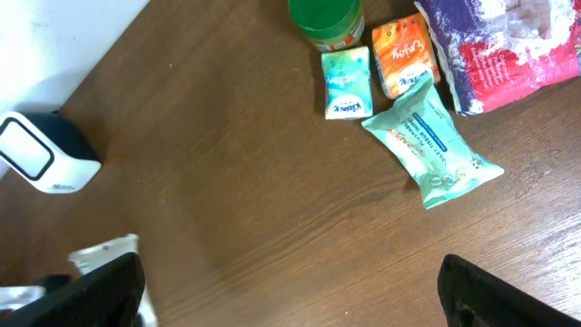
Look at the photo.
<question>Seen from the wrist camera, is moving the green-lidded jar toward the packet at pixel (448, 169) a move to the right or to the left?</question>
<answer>right</answer>
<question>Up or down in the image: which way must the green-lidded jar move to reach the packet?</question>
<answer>down</answer>
